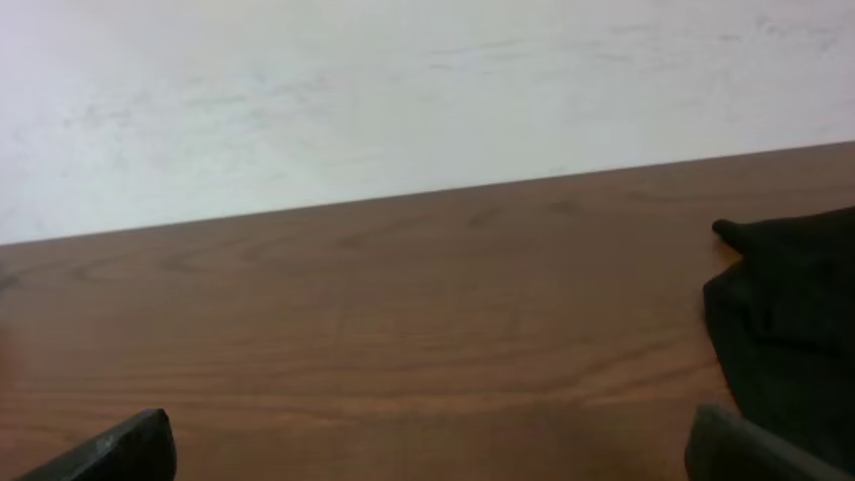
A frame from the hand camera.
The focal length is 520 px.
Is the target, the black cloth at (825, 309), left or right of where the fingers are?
Right
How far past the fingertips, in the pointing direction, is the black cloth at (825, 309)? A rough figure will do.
Approx. 23 cm
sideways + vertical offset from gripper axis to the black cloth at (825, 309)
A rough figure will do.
Right 26 cm; down 10 cm
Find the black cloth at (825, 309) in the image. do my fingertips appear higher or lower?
Lower
